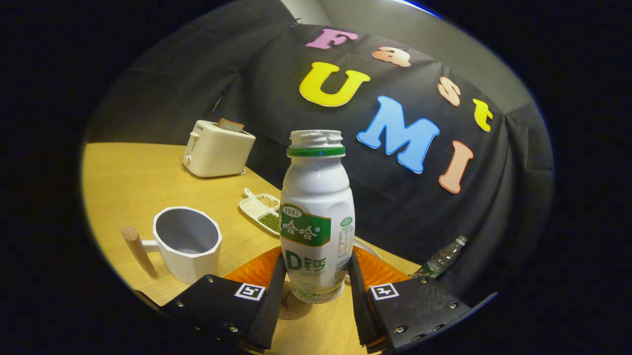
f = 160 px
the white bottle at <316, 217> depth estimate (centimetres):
9
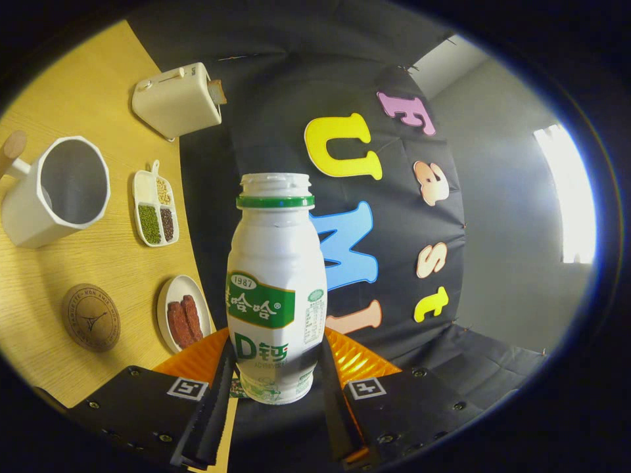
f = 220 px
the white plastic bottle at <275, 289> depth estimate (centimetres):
9
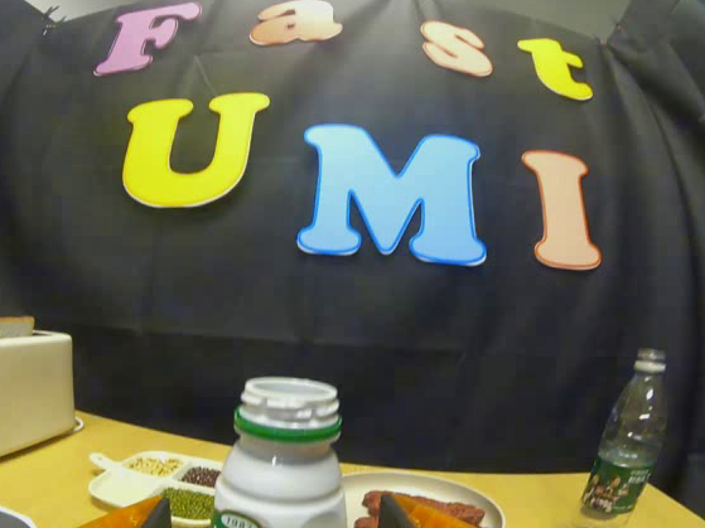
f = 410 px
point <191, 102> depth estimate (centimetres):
91
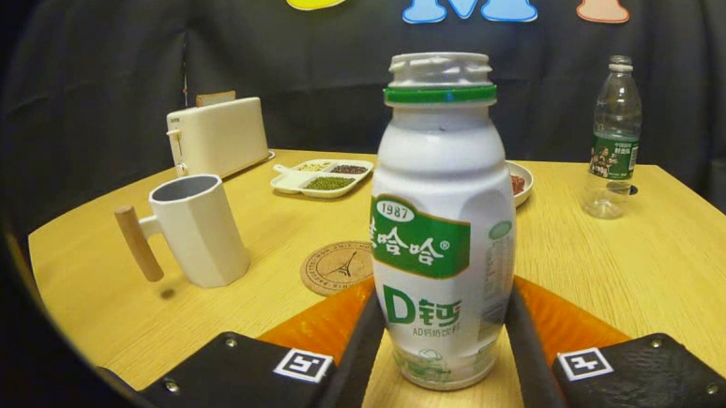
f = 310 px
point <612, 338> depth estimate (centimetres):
7
